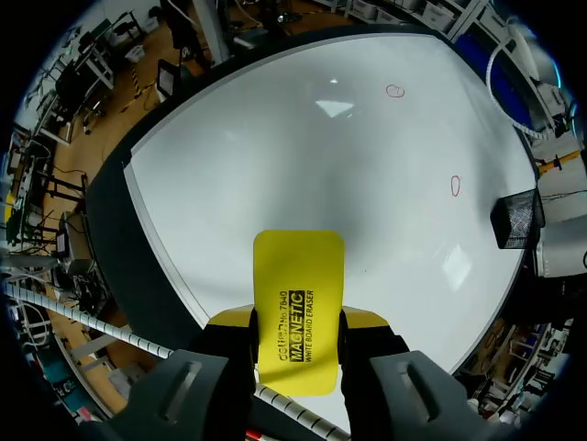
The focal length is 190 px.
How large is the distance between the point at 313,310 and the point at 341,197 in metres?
0.130

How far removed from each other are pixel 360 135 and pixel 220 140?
16.0 centimetres

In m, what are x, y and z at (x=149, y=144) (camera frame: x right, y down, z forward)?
(-0.203, -0.109, 0.189)

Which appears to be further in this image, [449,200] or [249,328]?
[449,200]

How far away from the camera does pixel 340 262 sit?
0.300 ft

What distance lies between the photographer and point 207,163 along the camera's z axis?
0.619 ft

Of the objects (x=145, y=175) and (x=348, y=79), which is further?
(x=348, y=79)

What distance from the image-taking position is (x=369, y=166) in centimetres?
19.5

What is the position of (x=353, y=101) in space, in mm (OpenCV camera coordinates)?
(71, -157, 204)

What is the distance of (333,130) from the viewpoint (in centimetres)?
19.8

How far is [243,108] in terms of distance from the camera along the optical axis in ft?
0.646

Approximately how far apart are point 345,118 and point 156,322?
0.340 metres

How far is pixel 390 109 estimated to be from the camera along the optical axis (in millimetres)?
205

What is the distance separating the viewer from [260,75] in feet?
0.667

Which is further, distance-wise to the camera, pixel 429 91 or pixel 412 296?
pixel 429 91

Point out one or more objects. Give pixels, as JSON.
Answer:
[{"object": "black mesh cup", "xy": [515, 221]}]

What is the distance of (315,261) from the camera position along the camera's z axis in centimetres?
9.1

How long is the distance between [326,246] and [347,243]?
0.101 metres
